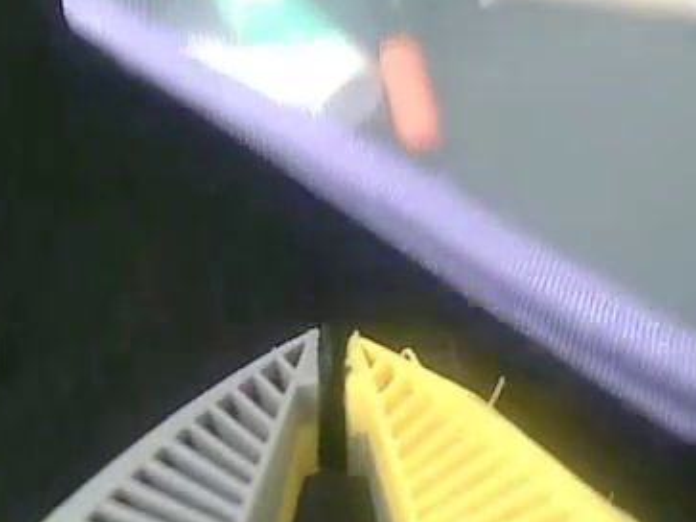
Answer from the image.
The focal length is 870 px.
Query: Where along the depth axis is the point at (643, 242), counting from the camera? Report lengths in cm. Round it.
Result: 20 centimeters
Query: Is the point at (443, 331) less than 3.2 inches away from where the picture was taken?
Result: Nope
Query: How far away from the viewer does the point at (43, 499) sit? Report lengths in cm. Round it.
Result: 20 centimeters
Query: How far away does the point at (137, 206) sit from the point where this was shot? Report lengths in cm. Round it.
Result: 23 centimeters
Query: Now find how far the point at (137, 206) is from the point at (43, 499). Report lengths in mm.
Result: 71 millimeters
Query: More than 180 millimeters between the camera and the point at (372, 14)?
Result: Yep
